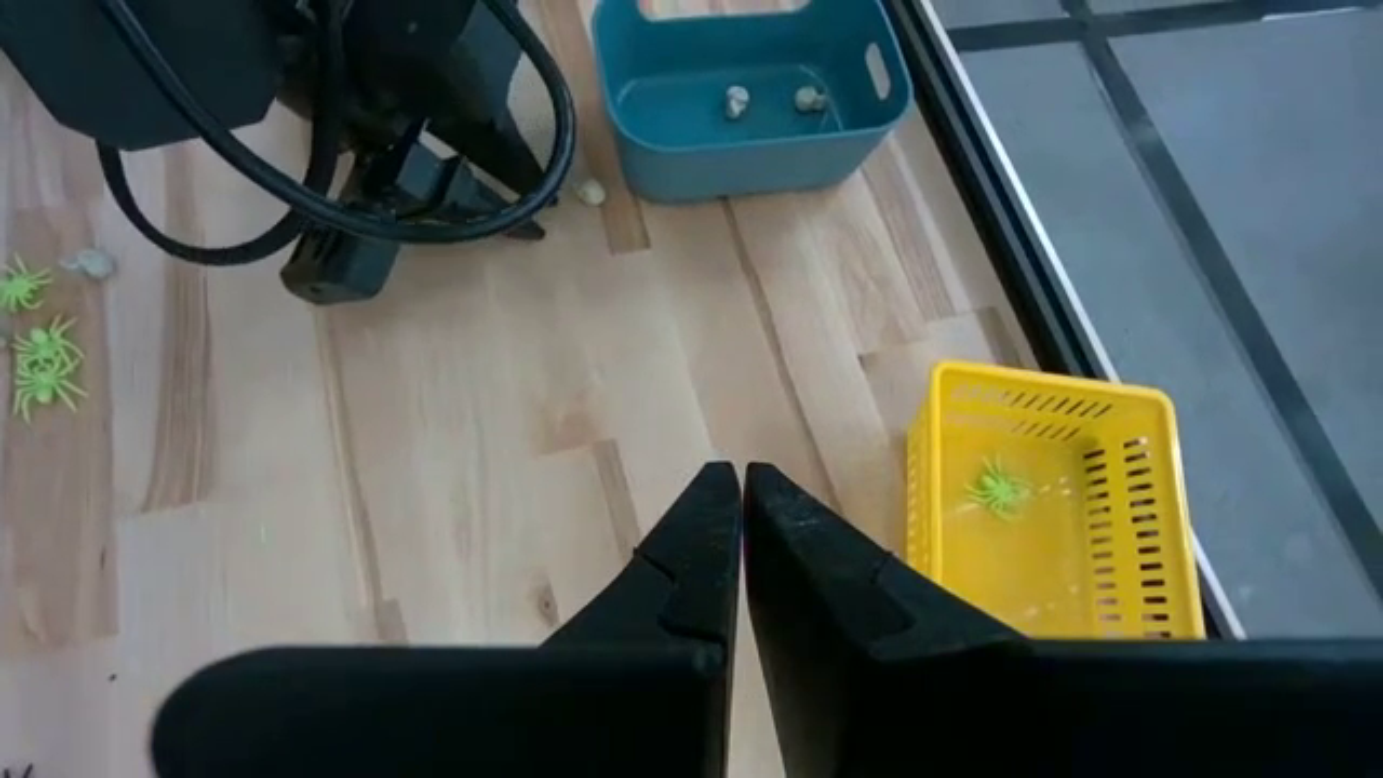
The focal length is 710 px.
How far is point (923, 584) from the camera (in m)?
0.069
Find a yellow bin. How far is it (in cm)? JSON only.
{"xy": [1072, 565], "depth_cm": 33.5}
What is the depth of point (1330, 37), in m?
1.731
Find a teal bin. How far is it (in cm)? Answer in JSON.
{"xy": [699, 154], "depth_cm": 33.2}
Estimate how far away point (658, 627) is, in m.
0.060
